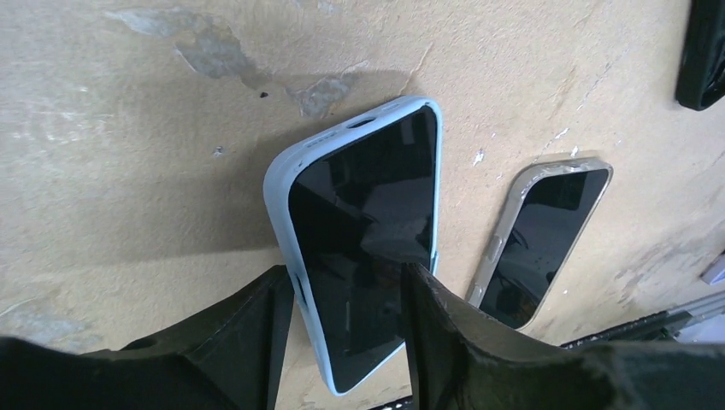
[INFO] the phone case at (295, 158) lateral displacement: left: 1.4 centimeters
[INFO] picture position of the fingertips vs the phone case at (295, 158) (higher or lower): lower
